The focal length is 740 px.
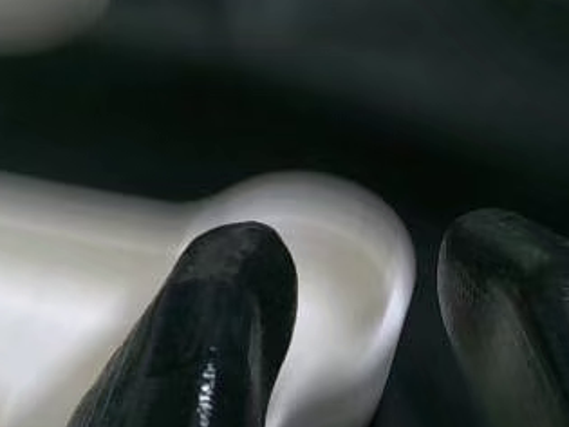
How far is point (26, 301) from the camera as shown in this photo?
18.5 cm

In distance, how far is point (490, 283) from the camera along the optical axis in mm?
78

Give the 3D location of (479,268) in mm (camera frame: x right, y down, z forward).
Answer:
(22, 6, 83)

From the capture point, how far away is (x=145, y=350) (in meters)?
0.067

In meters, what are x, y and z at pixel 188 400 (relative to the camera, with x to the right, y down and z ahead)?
(-0.008, 0.016, 0.062)

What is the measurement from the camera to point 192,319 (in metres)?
0.070

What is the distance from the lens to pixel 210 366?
0.065 meters

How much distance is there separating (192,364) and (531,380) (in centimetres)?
3.0

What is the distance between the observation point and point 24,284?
0.619ft

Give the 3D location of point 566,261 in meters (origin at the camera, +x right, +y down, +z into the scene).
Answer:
(0.029, 0.005, 0.074)

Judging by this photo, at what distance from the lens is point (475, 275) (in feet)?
0.273

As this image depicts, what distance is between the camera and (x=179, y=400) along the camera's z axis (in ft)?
0.203

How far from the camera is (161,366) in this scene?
0.213 feet
